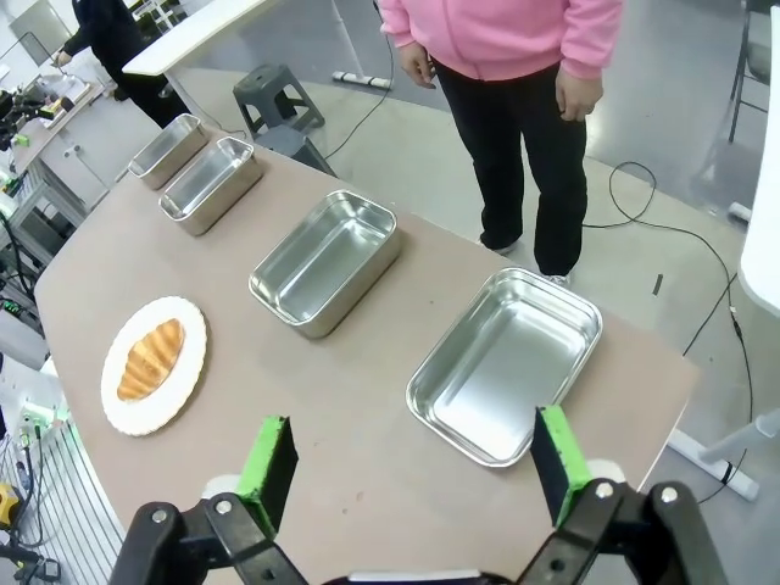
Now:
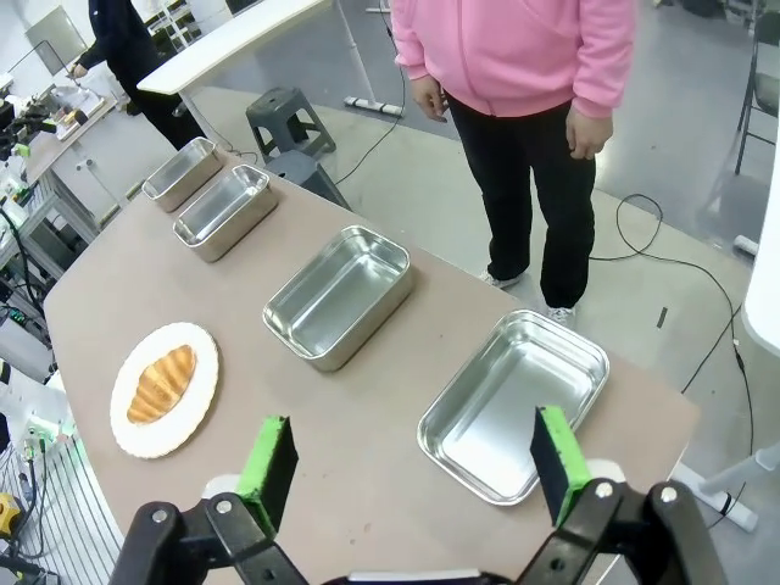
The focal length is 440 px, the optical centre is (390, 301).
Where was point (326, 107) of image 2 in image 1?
[314, 83]
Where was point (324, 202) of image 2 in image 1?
[309, 170]
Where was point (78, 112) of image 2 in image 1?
[64, 99]
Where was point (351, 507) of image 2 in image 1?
[342, 476]
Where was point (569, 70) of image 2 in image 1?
[557, 31]
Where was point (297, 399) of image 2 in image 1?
[286, 368]
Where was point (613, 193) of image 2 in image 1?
[606, 161]
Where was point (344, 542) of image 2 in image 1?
[336, 512]
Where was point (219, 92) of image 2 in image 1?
[206, 72]
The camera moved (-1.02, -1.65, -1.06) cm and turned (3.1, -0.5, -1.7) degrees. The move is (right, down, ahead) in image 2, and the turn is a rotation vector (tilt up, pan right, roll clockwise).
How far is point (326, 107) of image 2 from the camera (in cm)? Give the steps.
In image 1: (314, 83)
Lens distortion: too large to triangulate
Depth by eye ≈ 279.5 cm
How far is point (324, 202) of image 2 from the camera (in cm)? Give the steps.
In image 1: (309, 170)
Lens distortion: small
Without the rotation = (309, 170) rotated by (-3.1, 0.5, 1.7) degrees = (318, 193)
Parallax in y = 193 - 202 = -9 px, too small to triangulate
Depth by eye ≈ 72.5 cm
